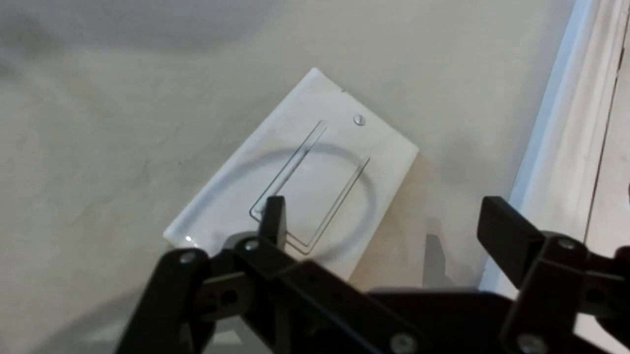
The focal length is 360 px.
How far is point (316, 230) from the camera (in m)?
0.174
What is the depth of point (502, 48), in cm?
28.9
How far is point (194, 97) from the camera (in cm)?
18.1
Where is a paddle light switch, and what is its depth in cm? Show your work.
Pixel: (320, 182)
Opposite edges: (236, 150), (364, 250)
Apparent size = √((364 − 236)² + (250 − 150)²) = 162 px
Physical size ≈ 8.1 cm
Depth = focal length × physical size ÷ apparent size = 360 × 8.1 ÷ 162 = 18.0 cm
